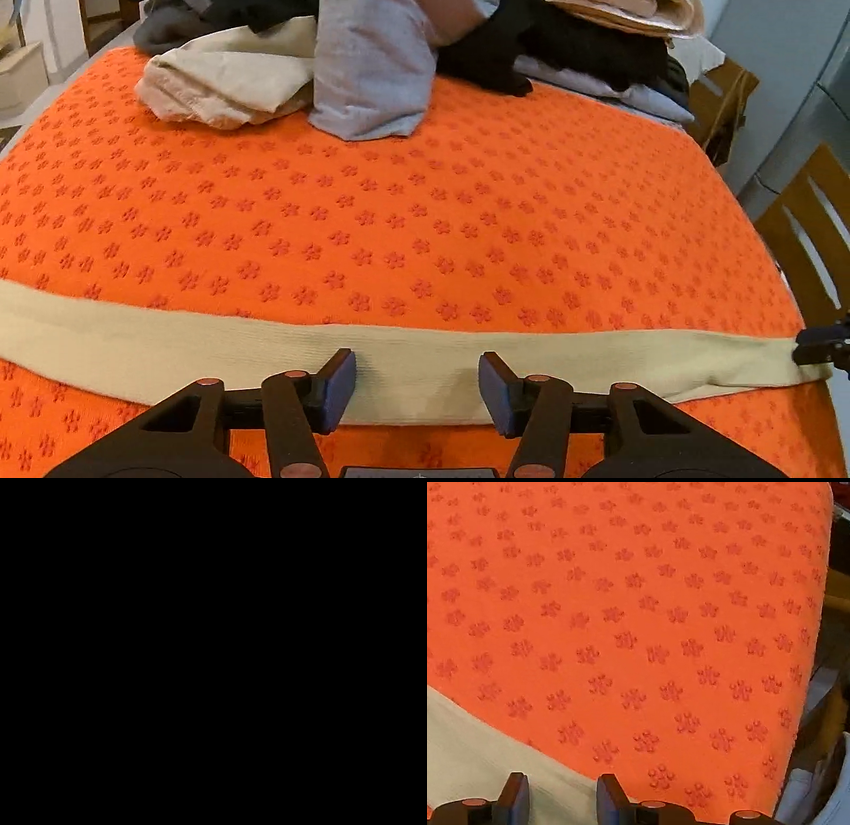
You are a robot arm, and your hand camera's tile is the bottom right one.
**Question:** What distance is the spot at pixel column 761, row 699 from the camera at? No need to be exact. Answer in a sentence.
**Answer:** The depth of the spot at pixel column 761, row 699 is 21 cm.

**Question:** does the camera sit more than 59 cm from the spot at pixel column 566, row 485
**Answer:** no

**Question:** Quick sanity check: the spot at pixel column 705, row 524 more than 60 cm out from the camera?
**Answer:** no

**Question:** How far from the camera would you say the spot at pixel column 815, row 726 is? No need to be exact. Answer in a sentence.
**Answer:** The distance between the camera and the spot at pixel column 815, row 726 comes out to 70 cm.

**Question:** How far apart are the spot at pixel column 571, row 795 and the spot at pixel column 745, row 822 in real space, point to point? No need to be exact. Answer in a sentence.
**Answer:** The real-world distance between the spot at pixel column 571, row 795 and the spot at pixel column 745, row 822 is approximately 9 cm.

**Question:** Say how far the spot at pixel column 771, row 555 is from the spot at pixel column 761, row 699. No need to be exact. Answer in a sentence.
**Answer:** From the spot at pixel column 771, row 555 to the spot at pixel column 761, row 699 it is 11 cm.

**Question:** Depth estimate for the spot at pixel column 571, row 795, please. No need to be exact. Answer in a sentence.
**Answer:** From where the picture was taken, the spot at pixel column 571, row 795 is about 17 cm away.

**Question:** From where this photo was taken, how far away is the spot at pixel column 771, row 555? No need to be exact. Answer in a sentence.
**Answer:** The camera sees the spot at pixel column 771, row 555 at a depth of 27 cm.

